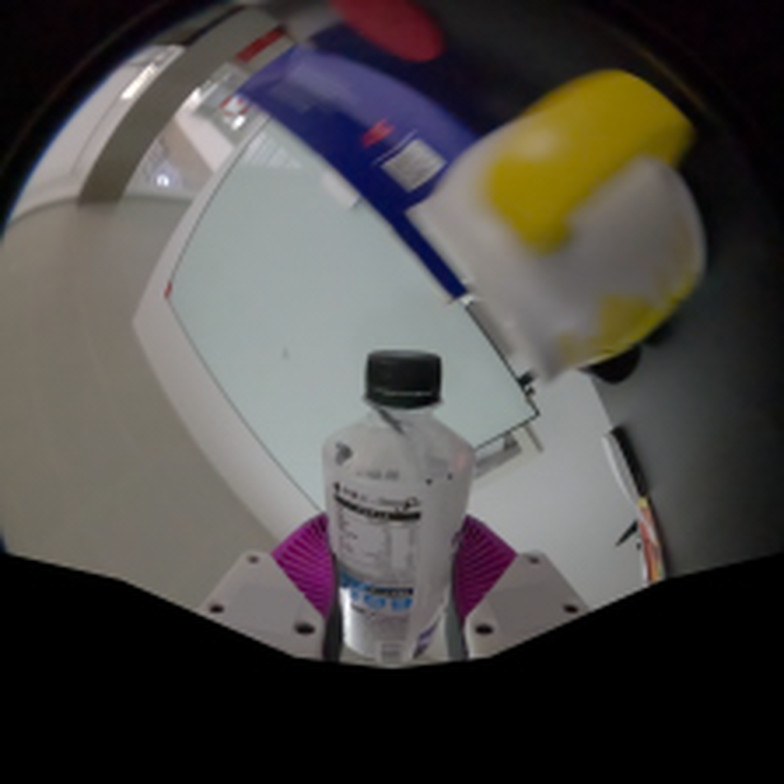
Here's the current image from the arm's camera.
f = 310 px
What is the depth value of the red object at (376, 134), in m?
0.183 meters

